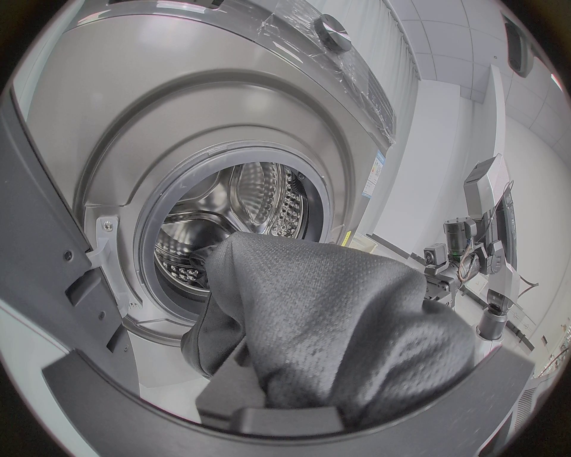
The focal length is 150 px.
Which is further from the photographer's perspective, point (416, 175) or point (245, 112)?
point (416, 175)

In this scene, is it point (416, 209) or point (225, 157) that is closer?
point (225, 157)

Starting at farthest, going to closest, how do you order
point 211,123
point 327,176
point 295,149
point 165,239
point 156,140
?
1. point 165,239
2. point 327,176
3. point 295,149
4. point 211,123
5. point 156,140

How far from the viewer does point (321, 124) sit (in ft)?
0.596

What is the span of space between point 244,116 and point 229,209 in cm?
36.6

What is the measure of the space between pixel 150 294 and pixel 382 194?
2.410 m

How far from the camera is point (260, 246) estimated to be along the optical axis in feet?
0.336

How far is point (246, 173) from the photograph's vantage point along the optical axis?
454mm

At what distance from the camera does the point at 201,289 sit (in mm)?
283

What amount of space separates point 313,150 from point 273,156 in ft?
0.227

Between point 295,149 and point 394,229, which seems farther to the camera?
point 394,229

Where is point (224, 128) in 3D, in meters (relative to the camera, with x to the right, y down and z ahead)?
(-0.059, -0.096, 0.127)

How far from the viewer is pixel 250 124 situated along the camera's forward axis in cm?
13.9

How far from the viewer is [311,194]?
0.261 metres

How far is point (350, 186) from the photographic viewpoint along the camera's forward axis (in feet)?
0.934

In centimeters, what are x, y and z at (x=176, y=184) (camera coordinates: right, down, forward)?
(-10.0, -4.0, 12.1)

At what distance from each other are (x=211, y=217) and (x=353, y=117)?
0.437m

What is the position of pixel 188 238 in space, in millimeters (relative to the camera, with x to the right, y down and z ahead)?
(-300, 31, 434)

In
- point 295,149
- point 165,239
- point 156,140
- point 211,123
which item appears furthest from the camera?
point 165,239

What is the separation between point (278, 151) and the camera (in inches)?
6.53

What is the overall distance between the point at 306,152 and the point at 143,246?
0.223 metres

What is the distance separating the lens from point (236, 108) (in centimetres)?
12.3

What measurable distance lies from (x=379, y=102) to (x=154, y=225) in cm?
39.4
